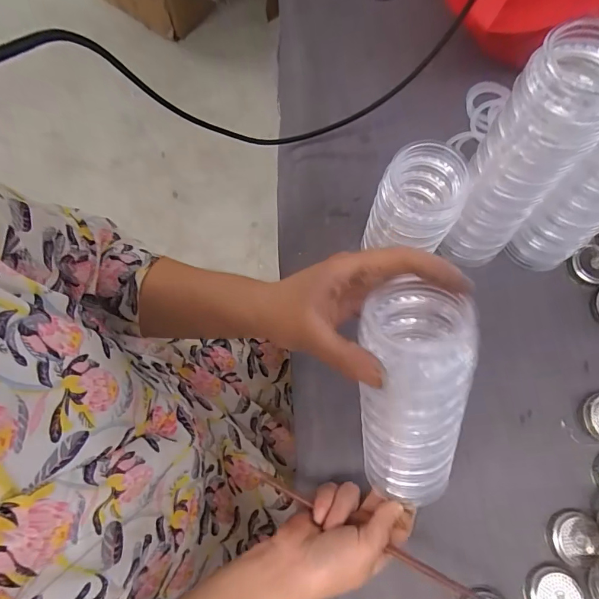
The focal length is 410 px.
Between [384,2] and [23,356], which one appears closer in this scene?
[23,356]

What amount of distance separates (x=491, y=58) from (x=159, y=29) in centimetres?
144.7

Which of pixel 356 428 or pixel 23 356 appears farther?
pixel 356 428

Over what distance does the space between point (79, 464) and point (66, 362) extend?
65 millimetres

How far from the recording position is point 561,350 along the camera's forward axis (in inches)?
15.62

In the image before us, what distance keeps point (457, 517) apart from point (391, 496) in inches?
3.19

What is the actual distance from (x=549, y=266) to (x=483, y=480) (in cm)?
22.0

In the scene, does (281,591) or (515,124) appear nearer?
(281,591)

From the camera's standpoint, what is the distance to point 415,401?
0.232 m

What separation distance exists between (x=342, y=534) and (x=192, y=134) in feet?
3.889

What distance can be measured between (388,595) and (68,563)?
24.5 centimetres

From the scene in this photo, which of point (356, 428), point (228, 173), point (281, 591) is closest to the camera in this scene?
point (281, 591)

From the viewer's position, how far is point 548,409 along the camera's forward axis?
1.252 ft

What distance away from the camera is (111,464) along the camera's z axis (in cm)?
27.4

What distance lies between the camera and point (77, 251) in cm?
31.3

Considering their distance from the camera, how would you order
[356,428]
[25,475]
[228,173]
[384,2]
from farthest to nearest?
[228,173] > [384,2] > [356,428] > [25,475]

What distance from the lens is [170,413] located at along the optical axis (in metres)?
0.363

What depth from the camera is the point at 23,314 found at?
23.5 cm

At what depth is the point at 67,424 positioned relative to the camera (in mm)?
248

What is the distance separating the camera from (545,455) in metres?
0.368

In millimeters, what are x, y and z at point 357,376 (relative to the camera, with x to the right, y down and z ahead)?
(31, 42, 220)

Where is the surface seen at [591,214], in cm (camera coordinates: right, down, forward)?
(24.0, -7.0, 34.0)

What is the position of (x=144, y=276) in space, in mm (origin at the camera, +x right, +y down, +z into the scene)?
(-124, -18, 330)
